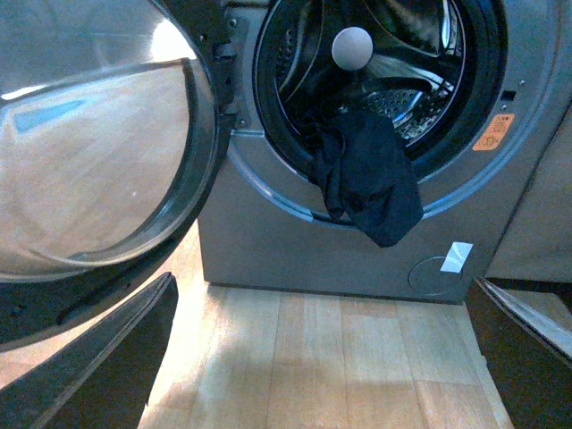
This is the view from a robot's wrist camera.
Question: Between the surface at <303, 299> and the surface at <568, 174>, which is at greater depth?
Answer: surface at <303, 299>

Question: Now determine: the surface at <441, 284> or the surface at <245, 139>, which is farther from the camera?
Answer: surface at <441, 284>

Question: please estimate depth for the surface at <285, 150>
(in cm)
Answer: 64.2

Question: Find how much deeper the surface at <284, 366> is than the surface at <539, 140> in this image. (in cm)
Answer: 10.5

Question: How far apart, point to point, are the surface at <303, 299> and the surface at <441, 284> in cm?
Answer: 30.5

